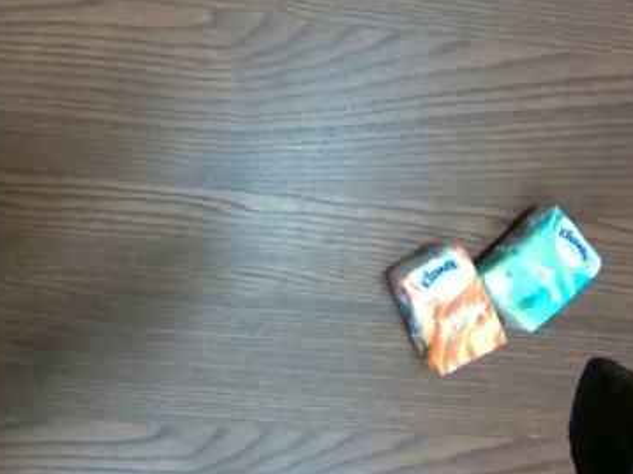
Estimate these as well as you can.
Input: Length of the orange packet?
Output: 7.9 cm.
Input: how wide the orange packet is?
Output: 5.5 cm.
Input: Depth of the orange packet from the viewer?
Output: 37.6 cm.
